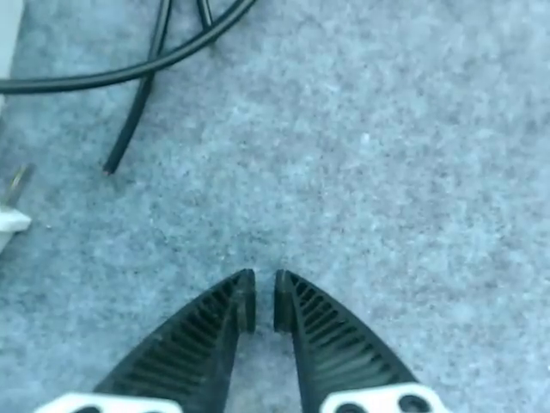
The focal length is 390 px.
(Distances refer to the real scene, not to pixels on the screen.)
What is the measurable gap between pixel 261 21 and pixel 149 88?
3.9 centimetres

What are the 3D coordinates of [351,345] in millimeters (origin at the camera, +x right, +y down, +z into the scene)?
(15, 32, 91)

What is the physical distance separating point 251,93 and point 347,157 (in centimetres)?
3.5

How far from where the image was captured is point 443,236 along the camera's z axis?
0.122 metres

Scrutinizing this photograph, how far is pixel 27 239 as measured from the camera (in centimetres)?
11.3

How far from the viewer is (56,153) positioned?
0.113 metres

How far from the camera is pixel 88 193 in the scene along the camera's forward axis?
0.374 ft

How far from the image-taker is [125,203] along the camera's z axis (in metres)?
0.115

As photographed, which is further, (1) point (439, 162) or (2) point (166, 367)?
(1) point (439, 162)

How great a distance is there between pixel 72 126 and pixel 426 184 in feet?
0.352

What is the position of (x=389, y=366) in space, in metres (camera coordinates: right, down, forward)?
(0.023, 0.035, 0.085)

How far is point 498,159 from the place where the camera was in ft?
0.400

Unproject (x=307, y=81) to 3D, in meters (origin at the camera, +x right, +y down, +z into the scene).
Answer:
(0.007, -0.038, 0.117)

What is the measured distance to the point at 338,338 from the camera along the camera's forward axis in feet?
0.305

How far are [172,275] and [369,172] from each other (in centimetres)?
6.7

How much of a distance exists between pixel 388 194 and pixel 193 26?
7.7 cm

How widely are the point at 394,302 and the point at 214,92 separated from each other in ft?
0.278

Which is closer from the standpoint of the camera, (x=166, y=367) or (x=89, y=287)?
(x=166, y=367)

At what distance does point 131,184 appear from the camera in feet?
0.377

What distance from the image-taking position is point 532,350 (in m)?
0.124
